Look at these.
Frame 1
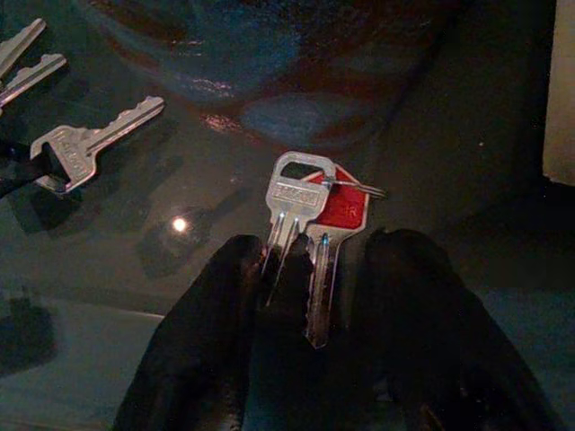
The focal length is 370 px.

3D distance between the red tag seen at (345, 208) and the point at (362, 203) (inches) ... 0.2
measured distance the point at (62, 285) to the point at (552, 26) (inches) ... 6.8
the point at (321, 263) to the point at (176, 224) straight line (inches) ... 1.8
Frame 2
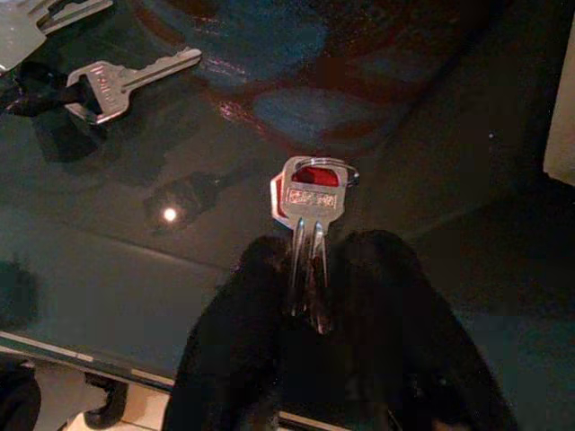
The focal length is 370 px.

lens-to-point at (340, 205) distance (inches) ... 4.3
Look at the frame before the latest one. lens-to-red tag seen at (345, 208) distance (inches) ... 4.3
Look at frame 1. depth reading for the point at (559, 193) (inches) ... 4.1
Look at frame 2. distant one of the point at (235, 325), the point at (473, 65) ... point at (473, 65)
